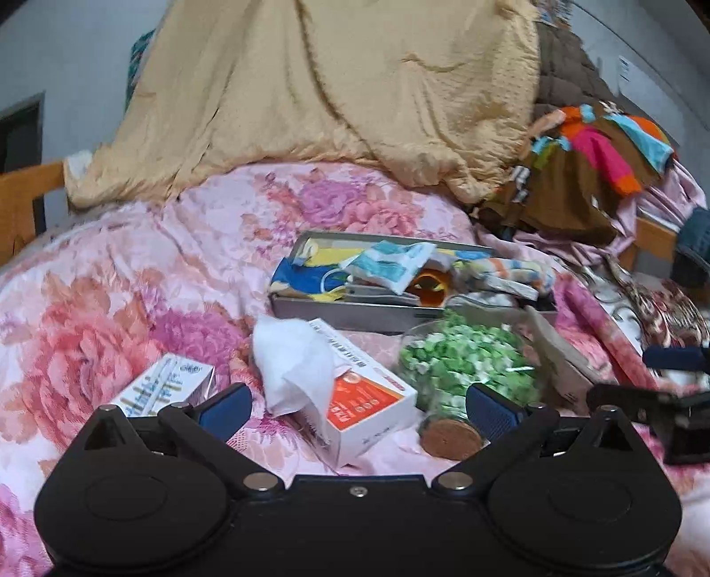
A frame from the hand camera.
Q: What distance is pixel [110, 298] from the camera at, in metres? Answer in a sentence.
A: Relative to the camera, pixel [110, 298] sits at a depth of 0.275 m.
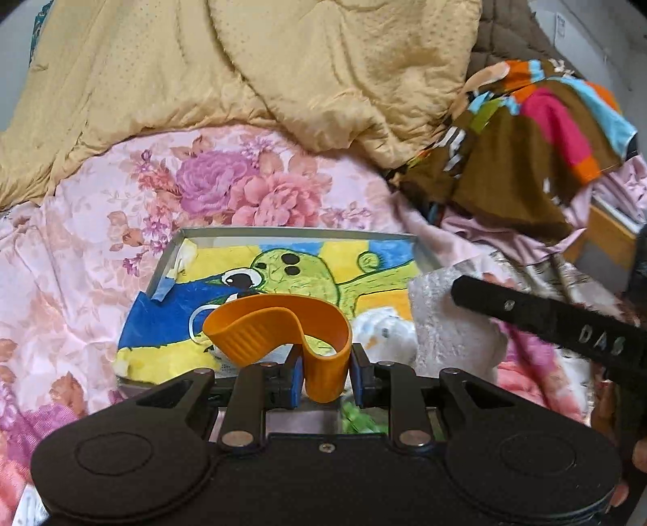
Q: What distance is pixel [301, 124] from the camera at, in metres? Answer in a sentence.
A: Relative to the camera, pixel [301, 124] sits at a depth of 0.469 m.
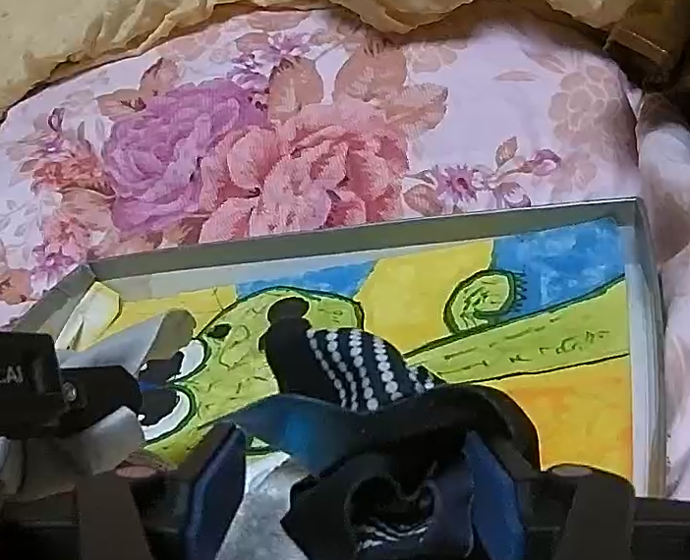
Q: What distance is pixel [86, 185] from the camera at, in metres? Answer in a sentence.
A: Relative to the camera, pixel [86, 185] sits at a depth of 0.550 m.
